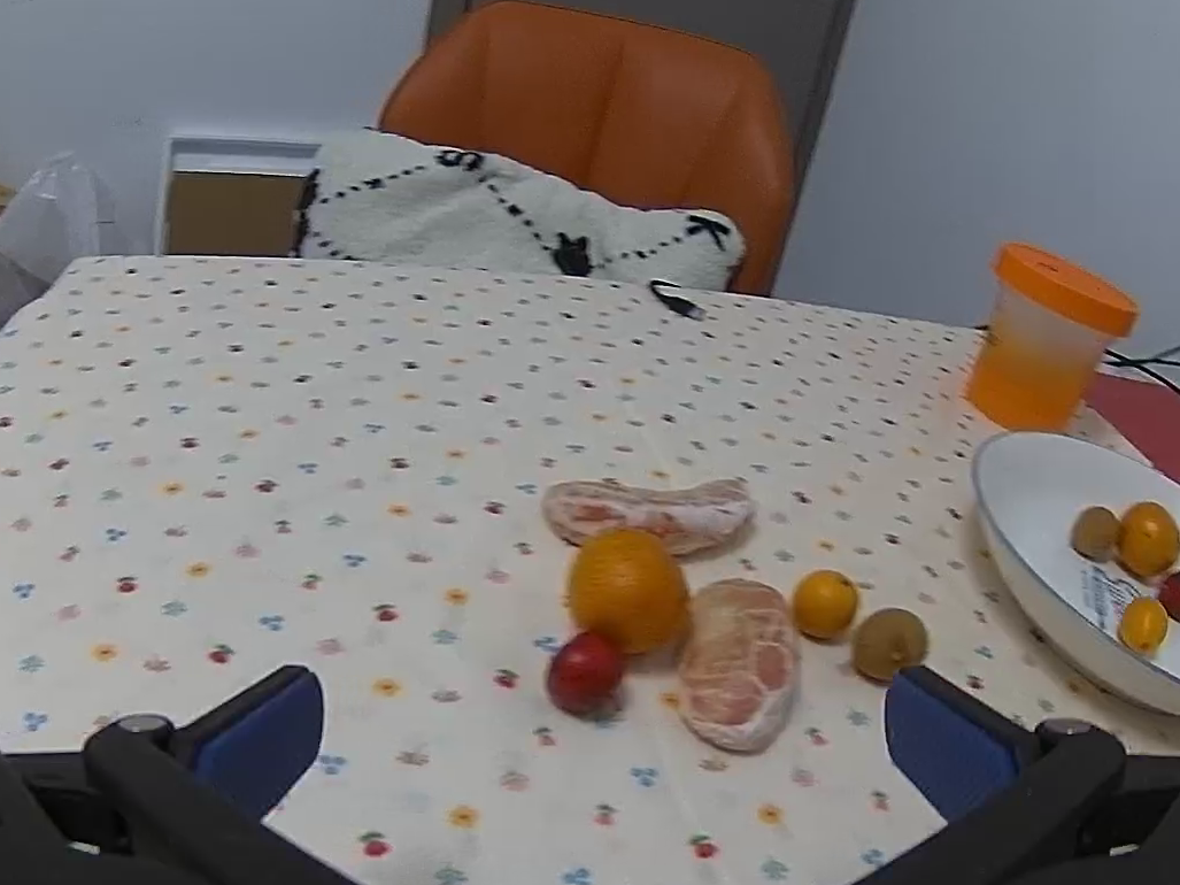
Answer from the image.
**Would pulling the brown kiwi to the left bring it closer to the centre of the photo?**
Yes

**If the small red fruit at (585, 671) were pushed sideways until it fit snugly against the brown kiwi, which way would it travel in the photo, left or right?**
Right

